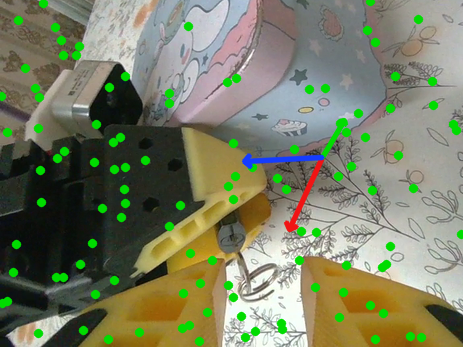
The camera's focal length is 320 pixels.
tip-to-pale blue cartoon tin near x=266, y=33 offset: Right by 1 millimetre, up by 64 millimetres, forward by 40 millimetres
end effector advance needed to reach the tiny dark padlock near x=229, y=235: 41 millimetres
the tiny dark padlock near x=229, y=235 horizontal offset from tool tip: Left by 14 millimetres
